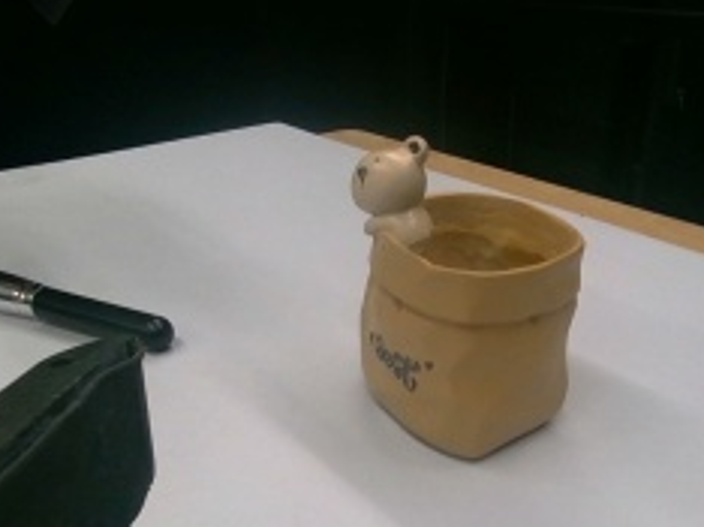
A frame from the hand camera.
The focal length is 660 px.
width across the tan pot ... 77 millimeters
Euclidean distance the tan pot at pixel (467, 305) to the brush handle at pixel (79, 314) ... 206 millimeters
